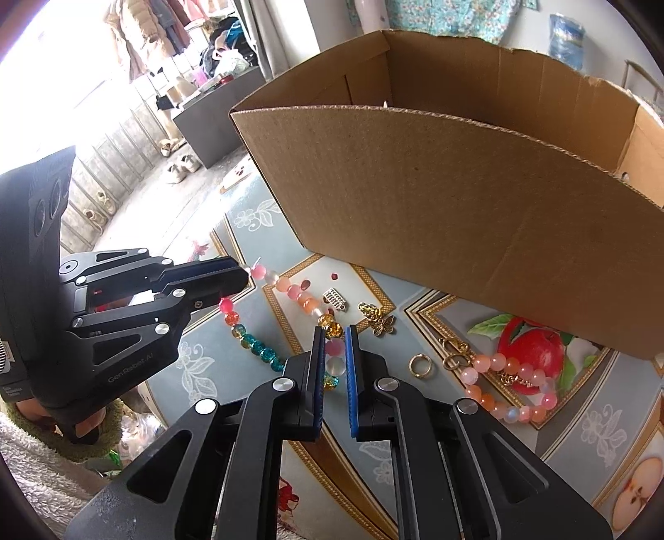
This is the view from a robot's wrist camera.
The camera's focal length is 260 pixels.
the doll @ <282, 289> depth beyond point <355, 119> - Can't see any doll
proximity winner the butterfly charm vs point <393, 106> - The butterfly charm
lens-to-point <221, 150> distance - 122.1 cm
larger camera distance point <191, 80> or point <367, 482> - Point <191, 80>
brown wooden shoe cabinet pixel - Not in frame
